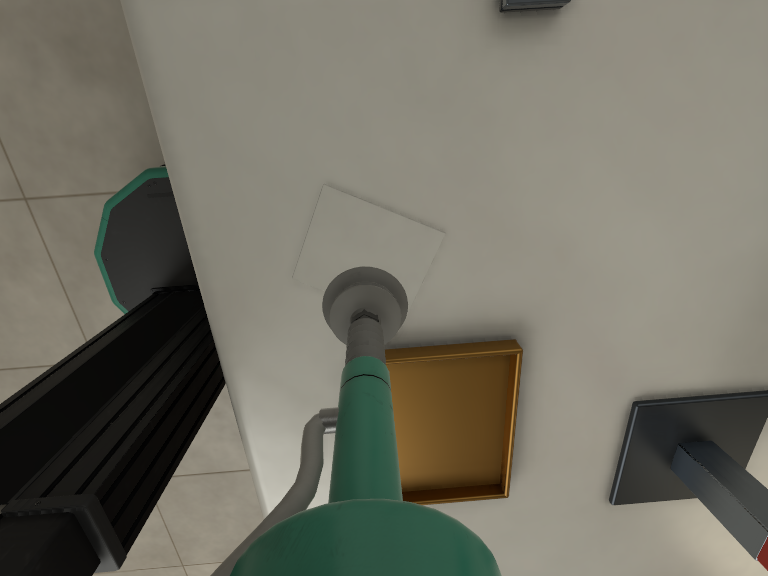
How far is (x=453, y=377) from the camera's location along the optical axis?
33.0 centimetres

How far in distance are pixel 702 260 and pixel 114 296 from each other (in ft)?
4.014

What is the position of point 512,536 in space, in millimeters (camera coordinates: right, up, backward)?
(150, -291, -423)

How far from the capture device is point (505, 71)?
0.797 feet

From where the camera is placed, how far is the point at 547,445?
37.2cm

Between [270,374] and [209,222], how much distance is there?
140 millimetres

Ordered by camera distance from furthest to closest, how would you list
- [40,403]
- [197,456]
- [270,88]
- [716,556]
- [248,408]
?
[197,456]
[40,403]
[716,556]
[248,408]
[270,88]

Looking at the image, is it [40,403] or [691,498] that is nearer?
[691,498]

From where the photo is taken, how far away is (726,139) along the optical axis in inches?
10.47

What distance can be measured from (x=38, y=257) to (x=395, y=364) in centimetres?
145.4

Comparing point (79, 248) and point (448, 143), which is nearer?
point (448, 143)

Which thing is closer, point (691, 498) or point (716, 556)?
point (691, 498)

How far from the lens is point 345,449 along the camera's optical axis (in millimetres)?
93

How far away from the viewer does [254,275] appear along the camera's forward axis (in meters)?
0.289

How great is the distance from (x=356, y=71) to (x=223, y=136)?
10.1 centimetres

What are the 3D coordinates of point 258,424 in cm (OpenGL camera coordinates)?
(-12.0, -13.0, -34.5)

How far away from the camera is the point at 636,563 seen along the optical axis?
454 millimetres

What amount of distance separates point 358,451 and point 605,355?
32.2 cm

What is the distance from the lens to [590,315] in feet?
1.039

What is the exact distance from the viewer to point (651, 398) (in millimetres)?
355

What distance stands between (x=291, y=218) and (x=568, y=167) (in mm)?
210

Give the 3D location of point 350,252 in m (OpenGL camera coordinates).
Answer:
(-0.026, 0.028, -0.284)

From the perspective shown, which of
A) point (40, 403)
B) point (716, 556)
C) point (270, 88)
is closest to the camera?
point (270, 88)
